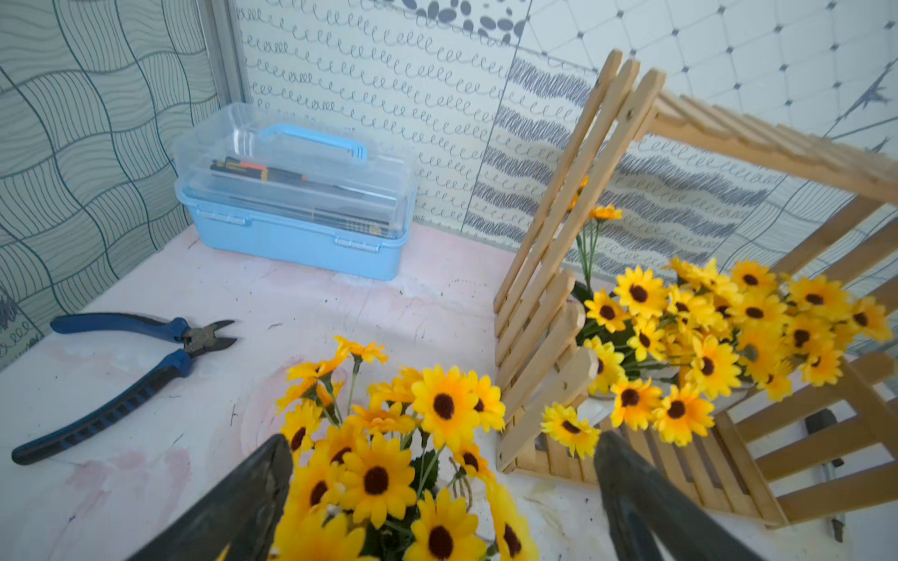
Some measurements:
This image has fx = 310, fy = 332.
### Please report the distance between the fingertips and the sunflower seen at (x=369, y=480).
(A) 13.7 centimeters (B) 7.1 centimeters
B

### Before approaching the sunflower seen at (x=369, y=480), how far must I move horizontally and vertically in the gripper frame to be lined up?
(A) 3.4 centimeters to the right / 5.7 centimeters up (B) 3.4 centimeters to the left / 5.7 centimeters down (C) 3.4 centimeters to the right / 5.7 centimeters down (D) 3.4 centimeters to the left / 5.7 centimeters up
B

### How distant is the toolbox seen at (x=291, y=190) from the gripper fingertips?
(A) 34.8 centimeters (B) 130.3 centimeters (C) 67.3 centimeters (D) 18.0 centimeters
A

